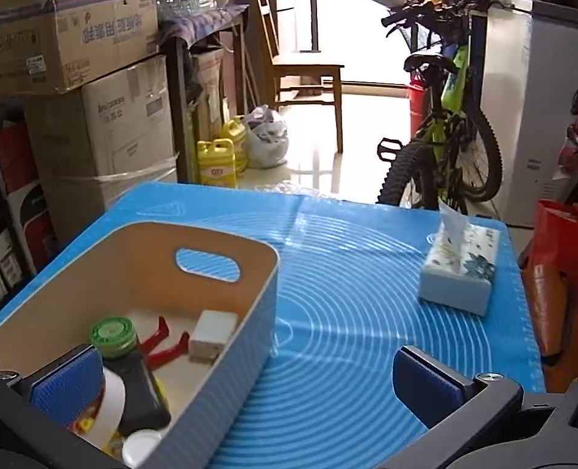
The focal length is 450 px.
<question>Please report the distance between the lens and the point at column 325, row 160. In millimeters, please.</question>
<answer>Around 2081 millimeters.</answer>
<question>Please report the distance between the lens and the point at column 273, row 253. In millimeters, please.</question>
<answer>Around 445 millimeters.</answer>
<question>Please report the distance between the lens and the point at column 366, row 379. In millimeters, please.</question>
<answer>Around 446 millimeters.</answer>
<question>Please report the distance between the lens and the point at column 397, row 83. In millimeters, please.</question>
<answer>Around 3056 millimeters.</answer>
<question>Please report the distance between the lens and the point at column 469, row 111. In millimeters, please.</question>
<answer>Around 1460 millimeters.</answer>
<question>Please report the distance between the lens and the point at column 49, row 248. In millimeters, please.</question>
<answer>Around 1309 millimeters.</answer>
